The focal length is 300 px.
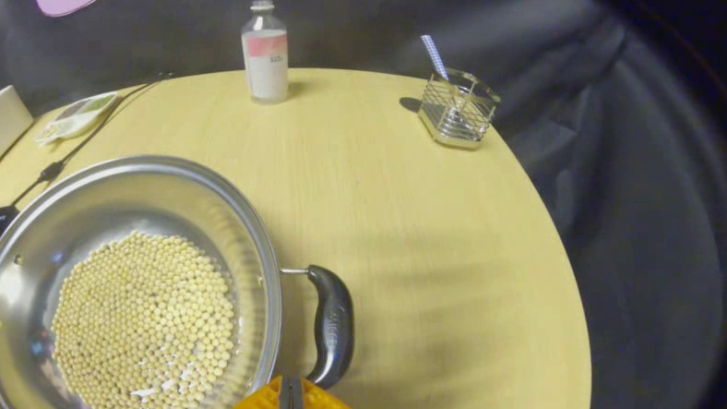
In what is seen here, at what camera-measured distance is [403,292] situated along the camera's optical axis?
239mm

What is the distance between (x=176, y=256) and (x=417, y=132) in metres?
0.356

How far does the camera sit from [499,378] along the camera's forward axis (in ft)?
0.644

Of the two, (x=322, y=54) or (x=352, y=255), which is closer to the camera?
(x=352, y=255)

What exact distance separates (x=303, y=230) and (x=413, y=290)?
0.383 feet

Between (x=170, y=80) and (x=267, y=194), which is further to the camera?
(x=170, y=80)

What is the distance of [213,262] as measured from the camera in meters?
0.215

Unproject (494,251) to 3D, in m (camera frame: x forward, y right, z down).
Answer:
(0.290, 0.140, 0.048)

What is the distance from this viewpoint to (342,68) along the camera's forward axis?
0.563 meters

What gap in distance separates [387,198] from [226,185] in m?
0.170

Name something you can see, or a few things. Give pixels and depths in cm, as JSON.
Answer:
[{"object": "bench", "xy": [423, 227], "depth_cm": 29.4}]

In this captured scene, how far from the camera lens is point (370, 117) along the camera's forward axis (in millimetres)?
428

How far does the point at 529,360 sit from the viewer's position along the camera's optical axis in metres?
0.212

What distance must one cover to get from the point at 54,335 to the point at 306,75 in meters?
0.589

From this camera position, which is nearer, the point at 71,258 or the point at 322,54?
the point at 71,258

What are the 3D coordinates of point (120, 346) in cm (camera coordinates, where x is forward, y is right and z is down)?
(15.2, -19.2, 12.3)

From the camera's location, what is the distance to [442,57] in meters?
0.527

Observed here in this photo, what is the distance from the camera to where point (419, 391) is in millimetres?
181
